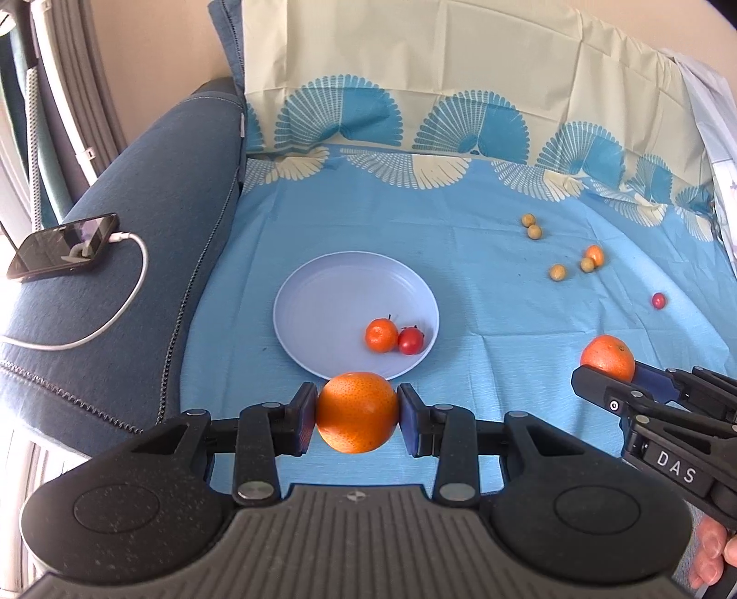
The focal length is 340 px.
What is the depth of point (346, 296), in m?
0.437
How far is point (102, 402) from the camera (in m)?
0.223
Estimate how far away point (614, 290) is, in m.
0.472
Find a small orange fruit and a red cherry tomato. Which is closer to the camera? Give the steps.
Small orange fruit: at (357, 414), depth ≈ 12.5 cm
Red cherry tomato: at (410, 337), depth ≈ 37.8 cm
Comparison: 12.5 < 37.8
Closer: small orange fruit
